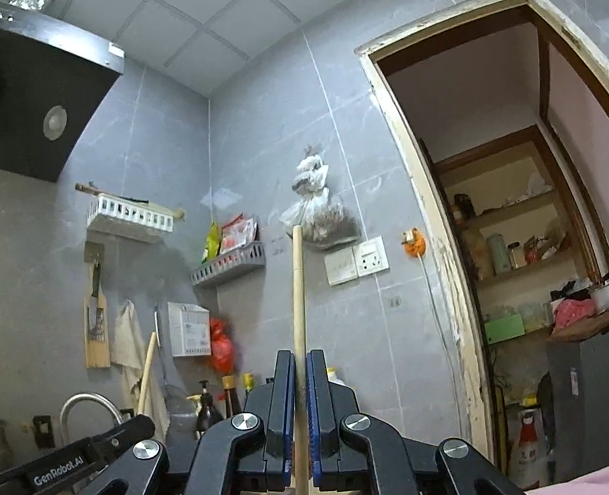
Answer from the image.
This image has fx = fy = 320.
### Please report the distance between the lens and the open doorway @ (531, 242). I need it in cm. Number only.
161.4

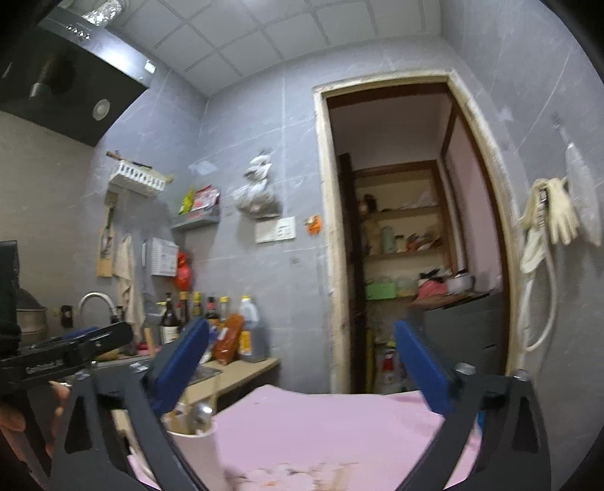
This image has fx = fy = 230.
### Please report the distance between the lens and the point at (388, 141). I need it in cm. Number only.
193.7

